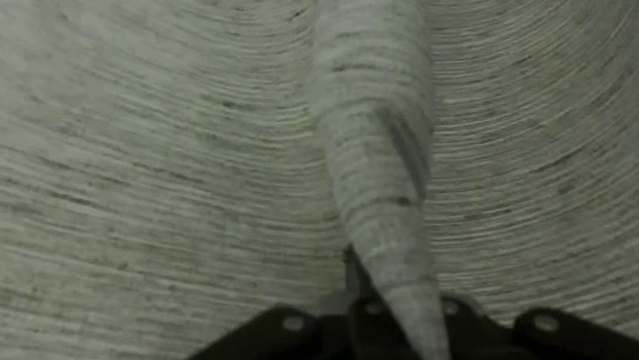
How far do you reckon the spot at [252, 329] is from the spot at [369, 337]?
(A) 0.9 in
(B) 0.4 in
(A)
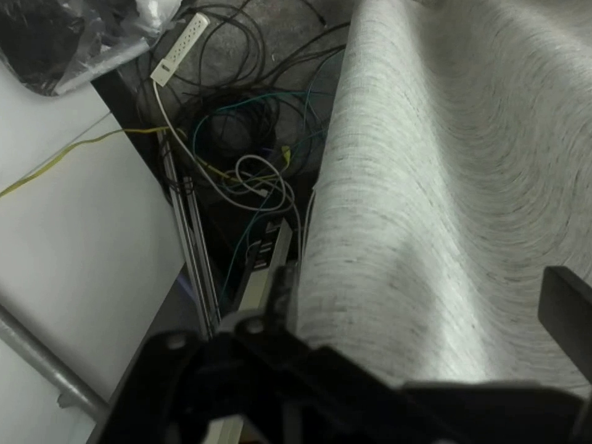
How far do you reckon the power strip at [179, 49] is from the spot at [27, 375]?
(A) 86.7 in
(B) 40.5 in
(B)
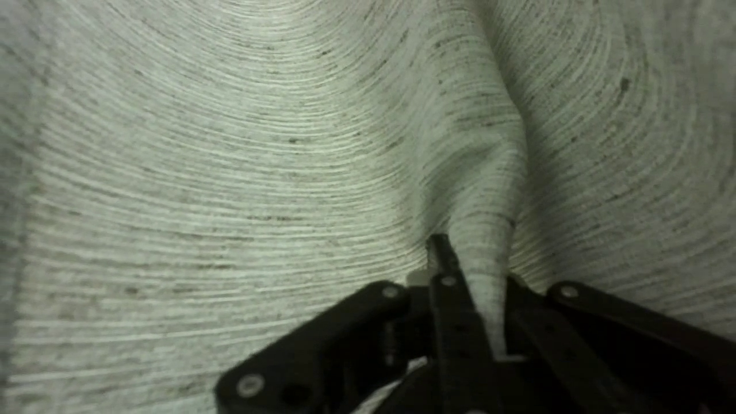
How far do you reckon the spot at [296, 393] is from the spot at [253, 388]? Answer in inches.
0.3 in
